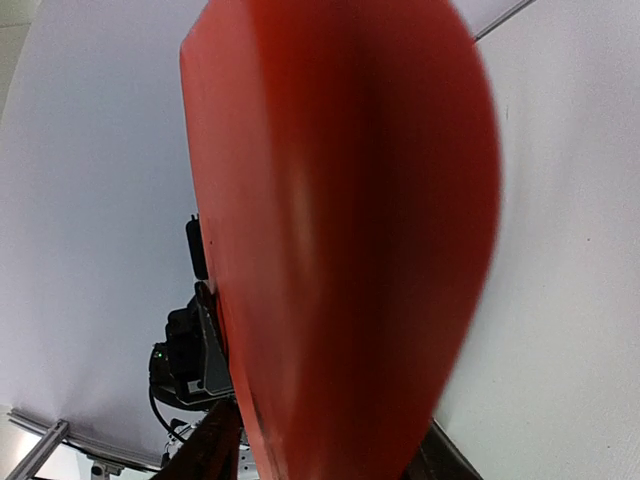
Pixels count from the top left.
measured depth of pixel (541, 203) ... 37 cm
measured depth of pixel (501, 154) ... 47 cm
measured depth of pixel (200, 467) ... 6 cm
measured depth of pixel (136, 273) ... 58 cm
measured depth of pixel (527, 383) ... 33 cm
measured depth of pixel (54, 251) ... 55 cm
